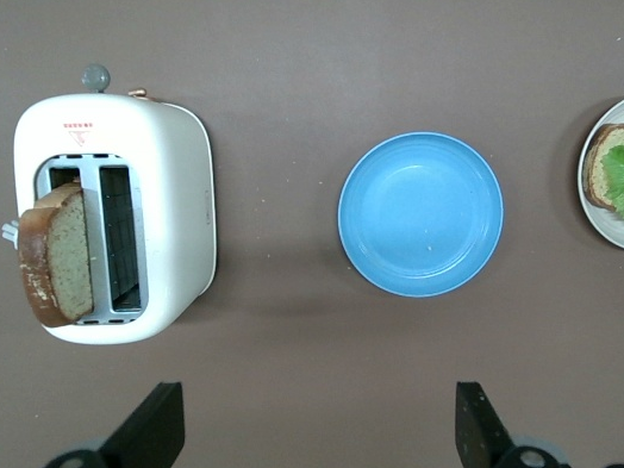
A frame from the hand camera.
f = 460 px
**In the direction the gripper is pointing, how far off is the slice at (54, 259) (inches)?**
I'd say 7.2 inches.

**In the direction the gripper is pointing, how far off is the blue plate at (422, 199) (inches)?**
I'd say 16.0 inches.

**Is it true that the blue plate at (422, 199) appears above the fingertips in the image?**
Yes.

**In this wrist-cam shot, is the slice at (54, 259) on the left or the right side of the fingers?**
Left, no doubt.

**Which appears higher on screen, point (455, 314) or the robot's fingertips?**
Point (455, 314) is higher in the image.

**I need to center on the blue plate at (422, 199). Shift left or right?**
Confirmed: right.

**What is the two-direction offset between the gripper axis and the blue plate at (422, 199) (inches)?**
It's 3.8 inches to the right and 1.9 inches up.

